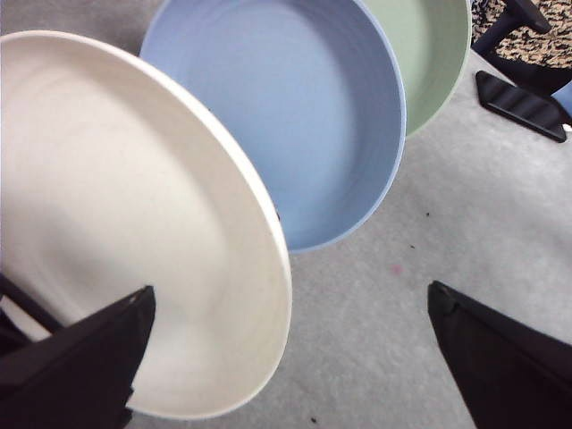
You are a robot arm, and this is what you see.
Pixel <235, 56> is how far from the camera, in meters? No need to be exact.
0.28 m
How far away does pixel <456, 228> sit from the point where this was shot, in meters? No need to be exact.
0.45 m
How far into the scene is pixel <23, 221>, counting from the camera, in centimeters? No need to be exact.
23 cm
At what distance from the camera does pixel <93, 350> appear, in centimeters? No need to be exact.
9 cm
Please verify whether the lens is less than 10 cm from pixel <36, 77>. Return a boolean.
false
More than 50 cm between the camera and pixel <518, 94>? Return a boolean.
true
